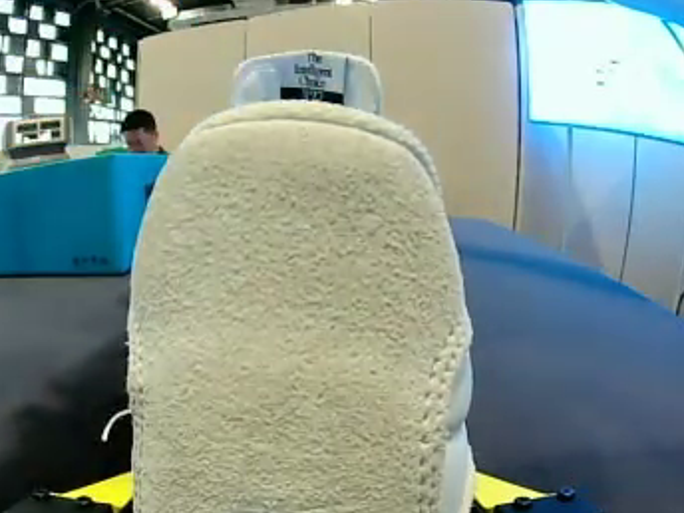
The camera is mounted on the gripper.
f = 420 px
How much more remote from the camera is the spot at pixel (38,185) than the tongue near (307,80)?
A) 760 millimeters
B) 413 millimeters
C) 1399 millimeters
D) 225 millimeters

D

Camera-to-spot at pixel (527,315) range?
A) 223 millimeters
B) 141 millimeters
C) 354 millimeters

C

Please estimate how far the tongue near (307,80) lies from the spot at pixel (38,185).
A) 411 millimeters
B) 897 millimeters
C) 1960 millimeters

A

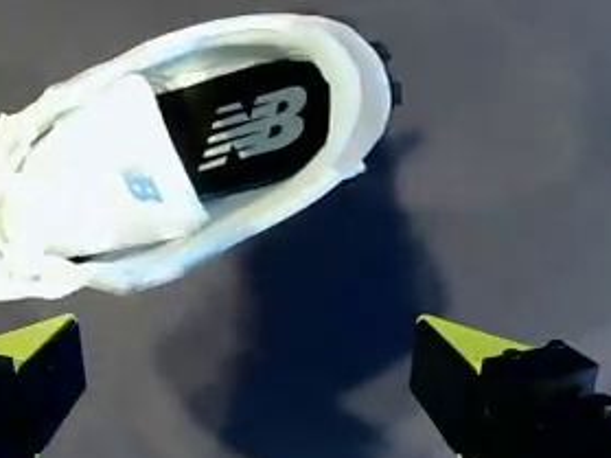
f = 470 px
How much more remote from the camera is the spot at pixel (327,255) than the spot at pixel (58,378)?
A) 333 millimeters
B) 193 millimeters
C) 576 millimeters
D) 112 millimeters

B

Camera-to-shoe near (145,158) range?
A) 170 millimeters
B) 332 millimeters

A

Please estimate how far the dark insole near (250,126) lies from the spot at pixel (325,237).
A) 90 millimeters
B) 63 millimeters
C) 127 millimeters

A

